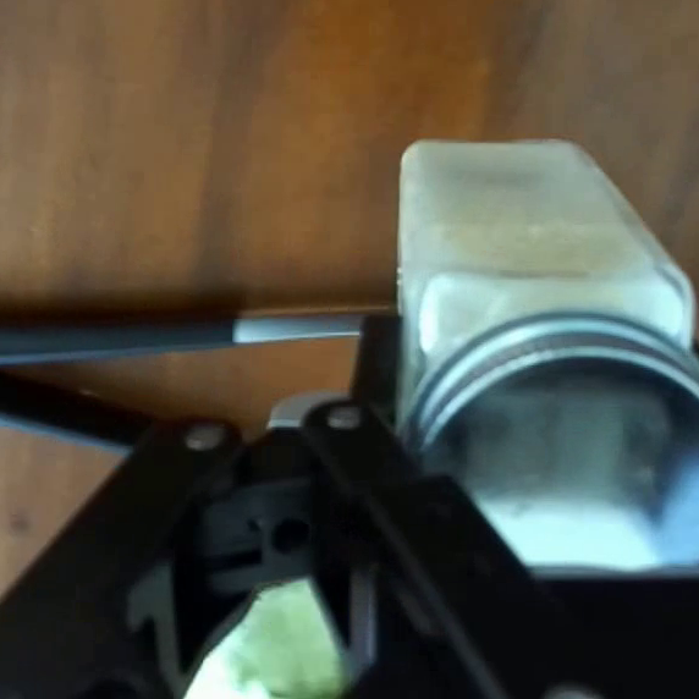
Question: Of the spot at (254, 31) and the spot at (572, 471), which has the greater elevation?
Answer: spot at (572, 471)

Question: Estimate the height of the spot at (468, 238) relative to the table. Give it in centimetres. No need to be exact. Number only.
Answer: 14

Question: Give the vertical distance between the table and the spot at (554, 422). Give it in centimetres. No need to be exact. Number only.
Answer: 17

